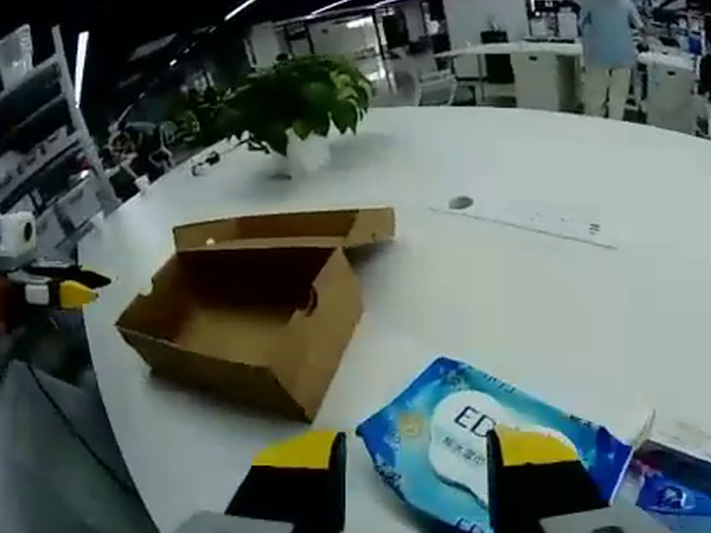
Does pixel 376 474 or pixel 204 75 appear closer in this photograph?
pixel 376 474

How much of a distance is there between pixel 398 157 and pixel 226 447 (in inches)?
26.14

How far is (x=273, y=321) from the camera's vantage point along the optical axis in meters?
0.434

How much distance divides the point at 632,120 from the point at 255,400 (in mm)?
2925

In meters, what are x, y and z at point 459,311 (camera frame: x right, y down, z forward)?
(0.109, 0.047, 0.362)

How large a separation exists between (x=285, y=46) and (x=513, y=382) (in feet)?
20.644

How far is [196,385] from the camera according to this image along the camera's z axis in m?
0.379

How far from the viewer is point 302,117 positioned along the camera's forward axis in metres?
0.708

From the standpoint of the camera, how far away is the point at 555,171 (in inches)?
21.60

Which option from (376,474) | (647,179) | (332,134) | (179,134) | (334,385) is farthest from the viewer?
(179,134)

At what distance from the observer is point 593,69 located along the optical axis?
1.809 m

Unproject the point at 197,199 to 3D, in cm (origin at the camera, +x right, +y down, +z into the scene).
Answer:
(-48.1, -20.0, 99.1)

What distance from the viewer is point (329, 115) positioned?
2.406 feet

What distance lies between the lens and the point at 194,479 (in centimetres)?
28.3

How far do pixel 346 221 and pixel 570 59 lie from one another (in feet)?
10.023

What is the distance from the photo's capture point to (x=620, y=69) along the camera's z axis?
161.9 cm

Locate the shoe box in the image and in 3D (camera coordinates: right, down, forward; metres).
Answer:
[253, 312], at (-0.138, 0.060, 0.461)

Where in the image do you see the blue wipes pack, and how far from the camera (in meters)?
(447, 439), 0.215 meters

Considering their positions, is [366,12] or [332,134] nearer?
[332,134]

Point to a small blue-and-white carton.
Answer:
(710, 461)
